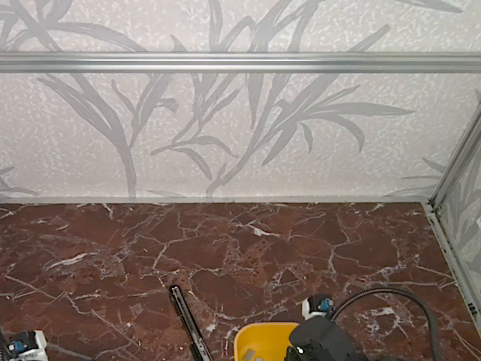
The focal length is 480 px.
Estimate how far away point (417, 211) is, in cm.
123.0
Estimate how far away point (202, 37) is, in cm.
95.3
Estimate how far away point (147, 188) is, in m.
1.25
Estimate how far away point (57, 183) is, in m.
1.24
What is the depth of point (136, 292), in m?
1.06
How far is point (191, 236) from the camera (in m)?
1.17
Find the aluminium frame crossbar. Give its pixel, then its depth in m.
(449, 62), 0.970 m
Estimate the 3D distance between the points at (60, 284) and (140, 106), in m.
0.44
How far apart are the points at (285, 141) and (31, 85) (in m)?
0.59
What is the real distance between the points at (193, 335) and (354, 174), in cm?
60.9
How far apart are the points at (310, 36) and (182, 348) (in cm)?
67.7
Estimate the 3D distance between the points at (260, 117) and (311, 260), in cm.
35.3
